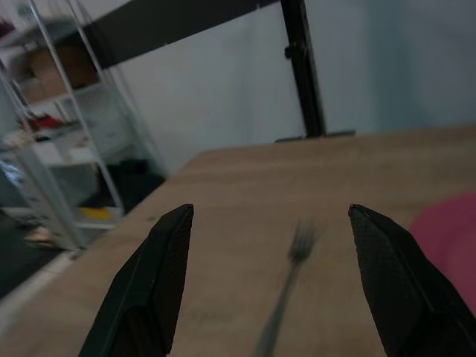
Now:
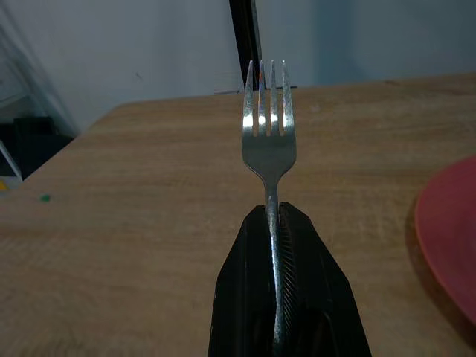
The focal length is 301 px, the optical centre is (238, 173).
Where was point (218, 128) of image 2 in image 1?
[276, 169]
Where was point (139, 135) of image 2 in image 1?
[216, 175]
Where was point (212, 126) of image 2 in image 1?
[271, 167]
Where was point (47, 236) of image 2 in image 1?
hidden
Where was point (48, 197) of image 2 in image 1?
[153, 218]
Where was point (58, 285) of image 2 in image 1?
hidden
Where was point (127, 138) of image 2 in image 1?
[207, 177]
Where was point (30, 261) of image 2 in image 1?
hidden
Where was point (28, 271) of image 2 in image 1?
hidden
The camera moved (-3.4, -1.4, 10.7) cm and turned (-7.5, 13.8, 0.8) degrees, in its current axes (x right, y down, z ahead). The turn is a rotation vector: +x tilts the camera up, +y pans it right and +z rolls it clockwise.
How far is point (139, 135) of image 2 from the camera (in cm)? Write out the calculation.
Match in image 1: (216, 175)
Lens distortion: small
Without the rotation = (216, 175) rotated by (7.5, -13.8, -0.8) degrees = (139, 135)
Parallax in x = 139 - 139 = 0 px, too small to triangulate
Depth by eye ≈ 45.2 cm
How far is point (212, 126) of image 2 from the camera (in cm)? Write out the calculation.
Match in image 1: (271, 167)
Lens distortion: small
Without the rotation = (271, 167) rotated by (7.5, -13.8, -0.8) degrees = (198, 127)
Parallax in x = 198 - 212 = -14 px
Pixels from centre = 198 - 238 = -40 px
Depth = (focal length · move right - pixels from centre · move ahead) / parallax = (301 · (-3.4) - (-40) · 10.7) / (-14) = (-1023.4 - (-428)) / (-14) = -595.4 / (-14) = 42.5 cm
